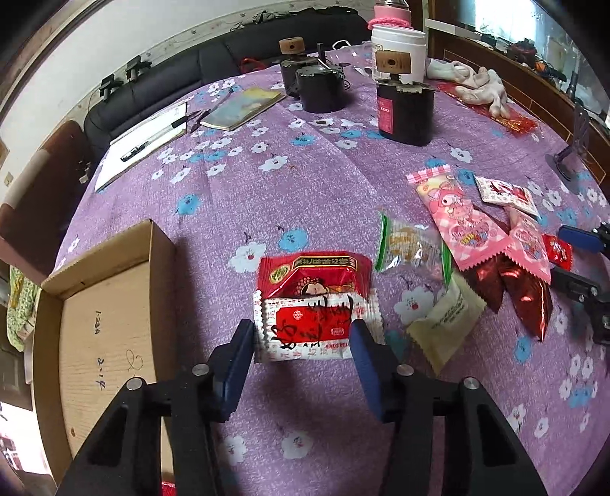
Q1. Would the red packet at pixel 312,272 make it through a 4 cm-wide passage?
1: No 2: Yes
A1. 2

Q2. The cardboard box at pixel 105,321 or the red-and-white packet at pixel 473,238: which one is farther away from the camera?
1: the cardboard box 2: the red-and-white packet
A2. 1

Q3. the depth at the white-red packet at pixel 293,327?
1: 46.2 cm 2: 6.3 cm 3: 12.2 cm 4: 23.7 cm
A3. 3

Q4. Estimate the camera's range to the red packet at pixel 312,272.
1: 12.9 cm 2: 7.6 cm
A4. 1

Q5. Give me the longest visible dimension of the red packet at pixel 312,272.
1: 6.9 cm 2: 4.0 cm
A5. 1

